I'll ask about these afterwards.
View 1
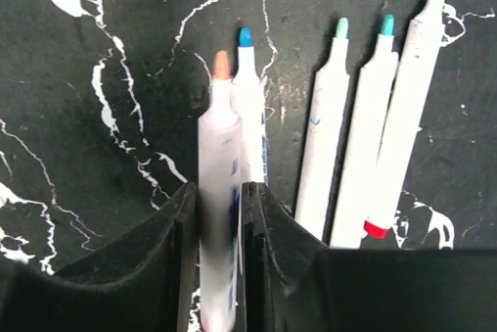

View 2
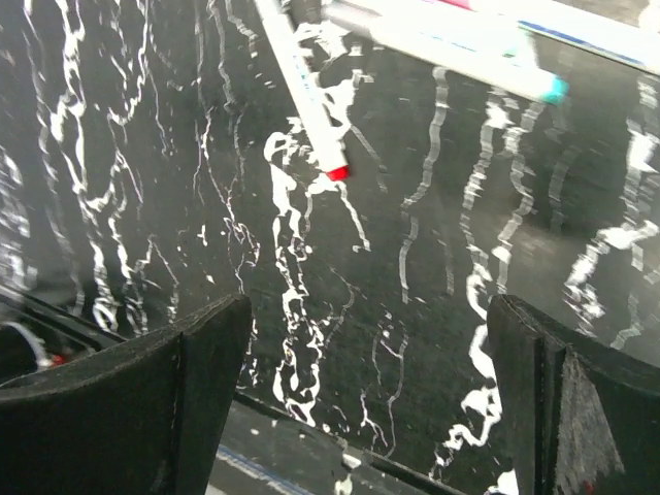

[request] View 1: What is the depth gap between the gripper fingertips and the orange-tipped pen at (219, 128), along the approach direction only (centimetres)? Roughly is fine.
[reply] 1 cm.
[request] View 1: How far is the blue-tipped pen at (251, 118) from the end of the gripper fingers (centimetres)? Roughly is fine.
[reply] It measures 3 cm.
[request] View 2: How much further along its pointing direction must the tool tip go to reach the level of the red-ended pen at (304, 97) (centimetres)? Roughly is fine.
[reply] 15 cm forward.
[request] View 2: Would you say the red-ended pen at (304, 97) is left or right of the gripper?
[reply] Left, judging by the image.
